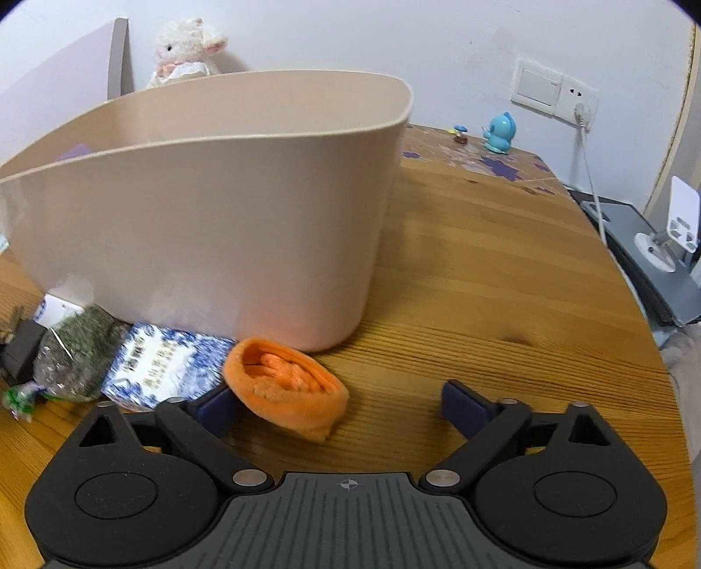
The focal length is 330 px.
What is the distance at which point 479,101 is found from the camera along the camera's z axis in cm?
45.7

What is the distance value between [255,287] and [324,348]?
56 mm

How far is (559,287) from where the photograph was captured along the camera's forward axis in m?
0.227

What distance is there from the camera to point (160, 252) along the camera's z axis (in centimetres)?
11.4

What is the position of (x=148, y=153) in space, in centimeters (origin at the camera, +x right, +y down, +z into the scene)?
(-6.3, -4.8, 8.0)

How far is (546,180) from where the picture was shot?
1.299ft

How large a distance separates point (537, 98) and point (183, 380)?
638 mm

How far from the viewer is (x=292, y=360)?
14.7 centimetres

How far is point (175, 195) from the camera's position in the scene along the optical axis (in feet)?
0.305

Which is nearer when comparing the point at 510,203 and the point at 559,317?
the point at 559,317

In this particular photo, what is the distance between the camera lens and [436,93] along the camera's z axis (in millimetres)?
465

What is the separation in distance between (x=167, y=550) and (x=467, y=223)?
302 mm

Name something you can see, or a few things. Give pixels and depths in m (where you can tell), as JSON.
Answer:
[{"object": "wall socket", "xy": [575, 98], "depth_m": 0.391}, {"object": "blue-patterned packet", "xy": [169, 363], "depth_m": 0.137}, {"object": "white plush toy", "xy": [186, 48], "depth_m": 0.362}, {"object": "big beige tub", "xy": [210, 219], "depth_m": 0.101}, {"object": "rolled orange cloth", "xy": [287, 388], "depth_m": 0.136}, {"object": "white stand", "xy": [657, 250]}]

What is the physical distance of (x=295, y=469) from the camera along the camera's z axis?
130 mm

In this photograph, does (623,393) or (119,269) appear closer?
(119,269)

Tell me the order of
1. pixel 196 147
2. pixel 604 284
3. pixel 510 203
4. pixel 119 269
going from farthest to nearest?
pixel 510 203
pixel 604 284
pixel 119 269
pixel 196 147

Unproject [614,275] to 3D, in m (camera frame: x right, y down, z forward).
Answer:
(0.266, -0.033, 0.250)
